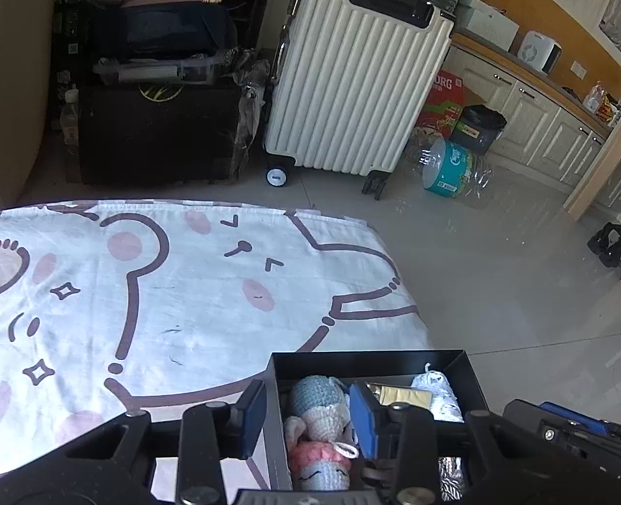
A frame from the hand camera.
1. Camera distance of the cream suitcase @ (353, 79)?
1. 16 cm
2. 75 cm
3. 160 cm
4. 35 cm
2
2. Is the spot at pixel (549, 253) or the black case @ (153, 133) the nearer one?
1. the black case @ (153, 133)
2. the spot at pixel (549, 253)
1
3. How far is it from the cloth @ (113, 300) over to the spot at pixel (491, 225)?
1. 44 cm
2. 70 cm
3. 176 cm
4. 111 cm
4
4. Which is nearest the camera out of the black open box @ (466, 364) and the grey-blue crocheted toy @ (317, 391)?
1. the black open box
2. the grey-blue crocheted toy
2
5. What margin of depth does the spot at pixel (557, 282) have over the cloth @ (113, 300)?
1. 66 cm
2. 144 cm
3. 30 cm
1
